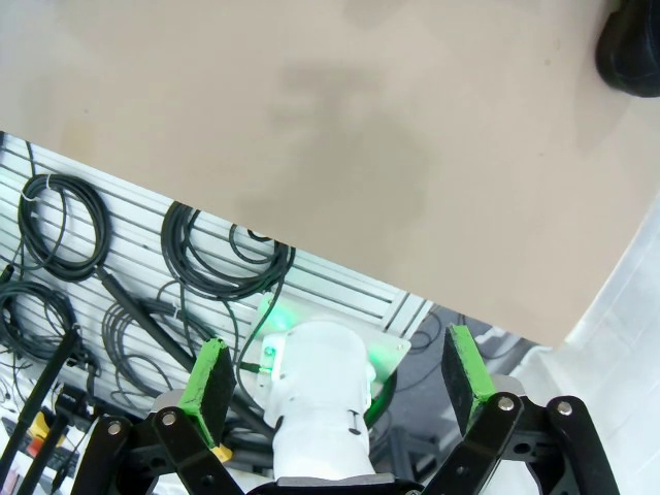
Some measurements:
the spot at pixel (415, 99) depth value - 11.3 in
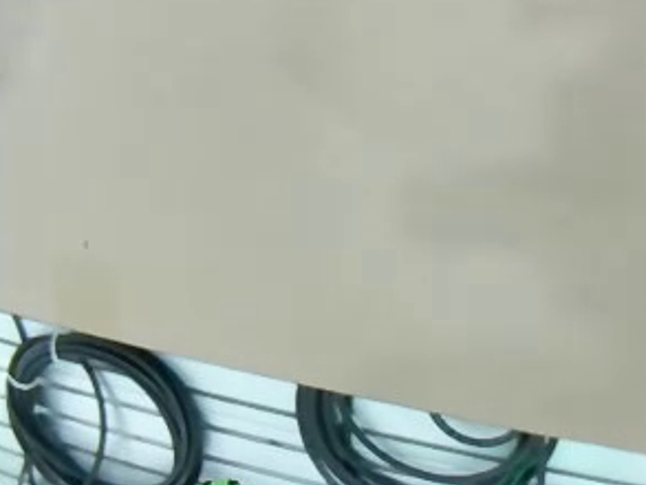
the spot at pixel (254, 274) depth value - 14.9 in
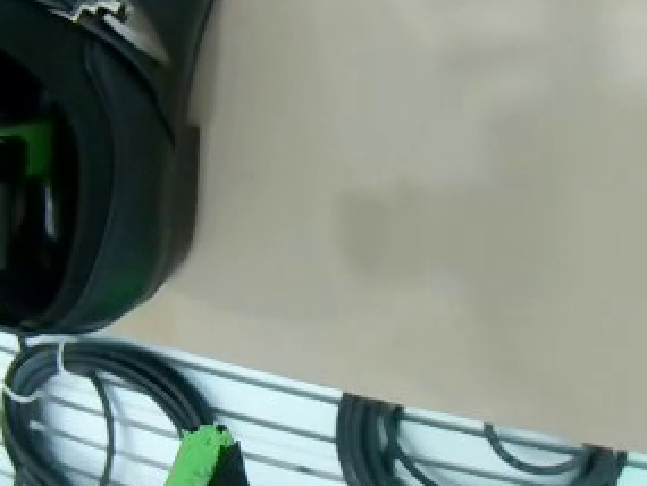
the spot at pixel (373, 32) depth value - 12.3 in
